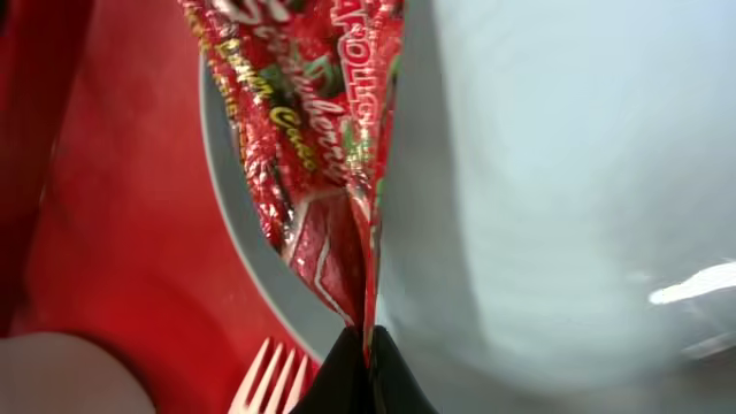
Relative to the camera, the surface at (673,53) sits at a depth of 89 mm.
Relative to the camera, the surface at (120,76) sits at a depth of 134 mm.
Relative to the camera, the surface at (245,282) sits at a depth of 135 mm.
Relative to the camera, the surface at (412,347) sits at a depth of 116 mm.
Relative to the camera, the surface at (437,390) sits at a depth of 110 mm.
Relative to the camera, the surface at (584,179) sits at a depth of 99 mm.
